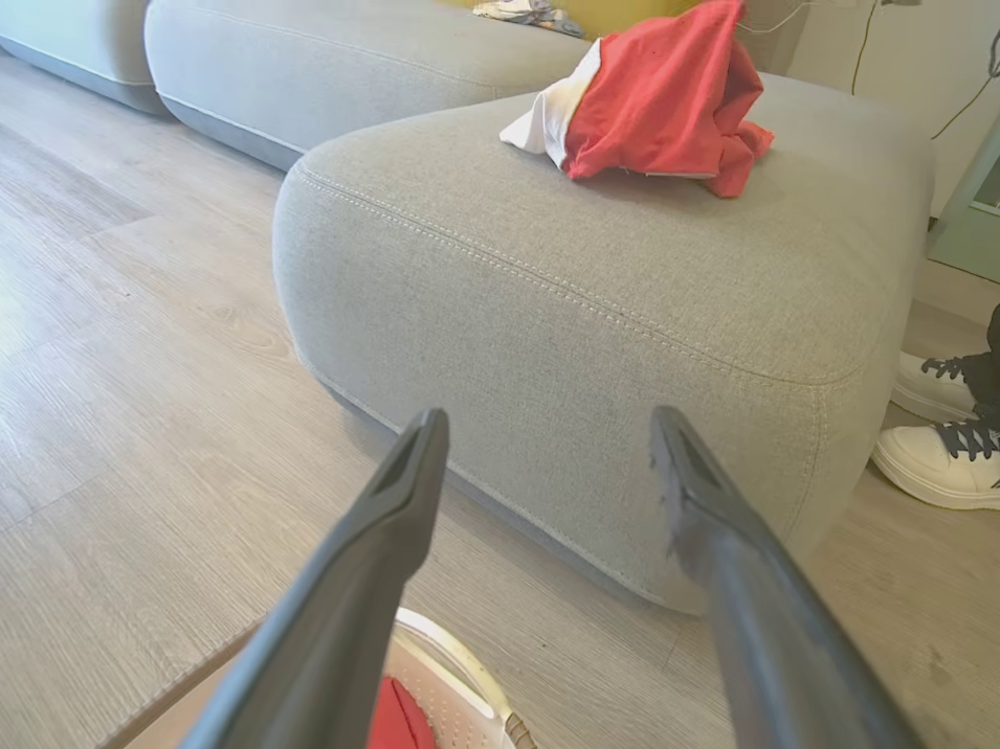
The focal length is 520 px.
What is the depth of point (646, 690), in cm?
47.8
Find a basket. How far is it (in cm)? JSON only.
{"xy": [444, 676], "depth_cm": 34.1}
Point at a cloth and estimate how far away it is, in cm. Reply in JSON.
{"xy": [644, 113], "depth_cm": 37.2}
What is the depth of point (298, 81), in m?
0.974
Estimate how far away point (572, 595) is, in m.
0.540
